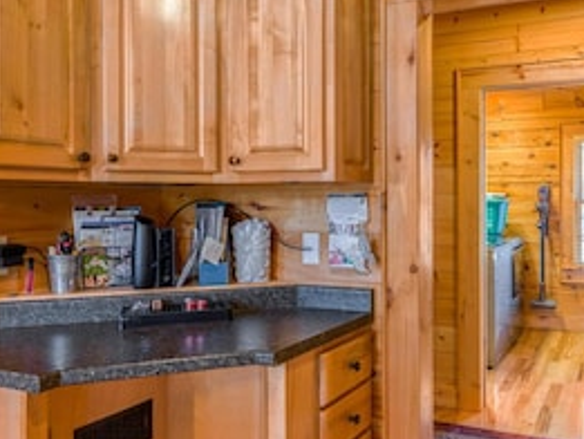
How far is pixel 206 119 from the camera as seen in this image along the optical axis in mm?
2088

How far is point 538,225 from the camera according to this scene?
570 cm

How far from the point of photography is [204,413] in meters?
2.01

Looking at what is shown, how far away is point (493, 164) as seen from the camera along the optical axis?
596 centimetres

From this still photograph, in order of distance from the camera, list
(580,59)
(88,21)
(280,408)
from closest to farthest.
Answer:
(280,408), (88,21), (580,59)

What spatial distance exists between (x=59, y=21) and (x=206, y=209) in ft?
2.74

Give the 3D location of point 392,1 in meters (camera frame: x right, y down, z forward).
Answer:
(0.38, -0.80, 2.07)

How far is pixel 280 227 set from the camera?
7.79ft

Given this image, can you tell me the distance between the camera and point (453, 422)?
340cm

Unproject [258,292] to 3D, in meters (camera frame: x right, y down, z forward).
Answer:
(-0.11, 0.28, 2.28)

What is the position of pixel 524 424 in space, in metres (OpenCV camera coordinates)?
(1.40, 1.22, 3.29)

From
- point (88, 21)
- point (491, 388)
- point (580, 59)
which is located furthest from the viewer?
point (491, 388)

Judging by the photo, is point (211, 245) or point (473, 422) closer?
point (211, 245)

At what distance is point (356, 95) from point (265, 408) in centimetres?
108

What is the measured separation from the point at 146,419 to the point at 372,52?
1.49 metres

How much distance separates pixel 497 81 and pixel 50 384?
9.40ft

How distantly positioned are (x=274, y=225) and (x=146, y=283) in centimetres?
52

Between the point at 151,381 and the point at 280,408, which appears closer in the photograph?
the point at 280,408

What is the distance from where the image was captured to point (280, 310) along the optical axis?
7.44 feet

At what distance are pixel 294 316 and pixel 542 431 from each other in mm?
1980

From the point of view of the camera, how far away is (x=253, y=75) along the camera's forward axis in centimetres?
206

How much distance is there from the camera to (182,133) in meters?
2.06
